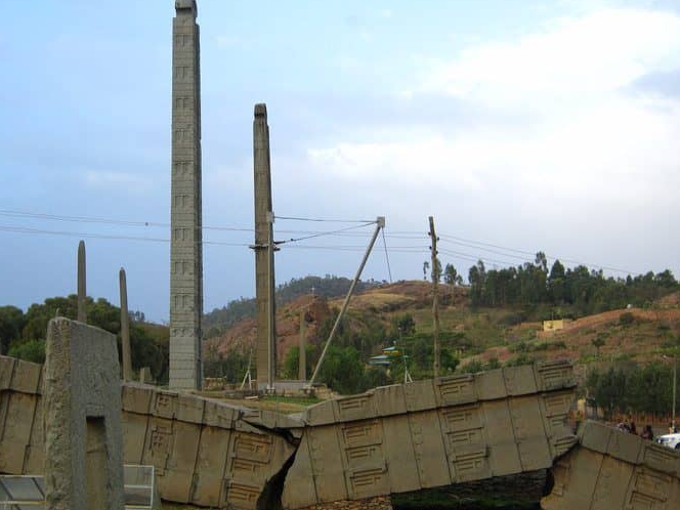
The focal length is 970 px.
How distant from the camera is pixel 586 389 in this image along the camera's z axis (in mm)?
56695

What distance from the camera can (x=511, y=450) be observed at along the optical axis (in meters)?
18.4

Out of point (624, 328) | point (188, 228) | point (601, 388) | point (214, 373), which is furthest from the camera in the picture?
point (624, 328)

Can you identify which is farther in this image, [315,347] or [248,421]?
[315,347]

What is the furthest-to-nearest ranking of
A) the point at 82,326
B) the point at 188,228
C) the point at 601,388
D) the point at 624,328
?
the point at 624,328 → the point at 601,388 → the point at 188,228 → the point at 82,326

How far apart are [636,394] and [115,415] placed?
4376 centimetres

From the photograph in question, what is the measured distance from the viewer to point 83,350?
28.7ft

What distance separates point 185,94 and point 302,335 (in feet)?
55.5

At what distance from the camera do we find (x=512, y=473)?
60.6ft

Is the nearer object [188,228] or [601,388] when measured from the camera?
[188,228]

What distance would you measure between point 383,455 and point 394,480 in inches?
20.9

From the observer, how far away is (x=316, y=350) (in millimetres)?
65336

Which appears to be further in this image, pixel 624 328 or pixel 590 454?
pixel 624 328

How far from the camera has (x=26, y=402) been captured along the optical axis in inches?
725

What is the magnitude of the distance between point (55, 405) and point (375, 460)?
11077 millimetres

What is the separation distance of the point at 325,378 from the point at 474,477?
104 feet

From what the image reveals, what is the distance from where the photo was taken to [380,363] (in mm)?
55261

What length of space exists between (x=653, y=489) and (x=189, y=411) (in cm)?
875

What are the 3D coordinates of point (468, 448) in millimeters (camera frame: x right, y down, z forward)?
(2411, 3638, 18443)

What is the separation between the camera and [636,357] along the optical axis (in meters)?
66.8

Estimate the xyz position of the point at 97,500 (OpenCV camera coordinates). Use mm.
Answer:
(-2340, 2372, 9230)

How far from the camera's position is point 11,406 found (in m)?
18.4

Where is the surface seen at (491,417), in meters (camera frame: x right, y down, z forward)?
(2.84, 3.07, 18.53)
